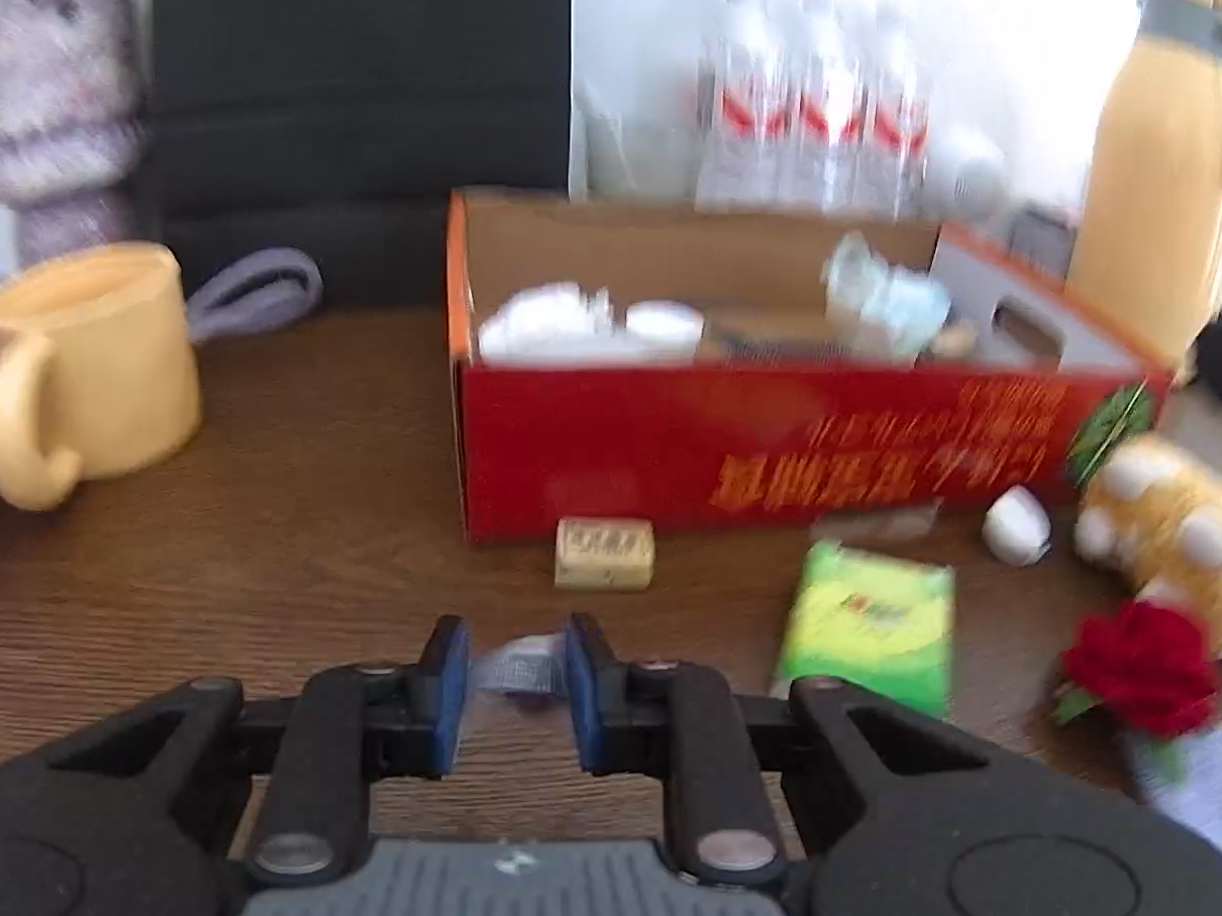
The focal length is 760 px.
Seen from the camera, in which direction would pushing the yellow mug sideways first bring it nearer to the green tissue pack: left or right? -> right
If you stuck a marker halfway between the white cap at (1017,528) and the yellow mug, which side of the marker would the yellow mug be on, right or left? -> left
Lit by the same flash from equal distance, which of the yellow mug or the white cap at (1017,528) would block more of the light? -> the yellow mug
Which one could be packed into the other's tight-fitting case, the white cap at (1017,528) or the yellow mug? -> the white cap
To push the green tissue pack off the nearer of the photo's left and right edges, which side of it do I poke, right or left? -> left
To centre the white cap at (1017,528) in the photo, should the camera be panned left or right? -> right
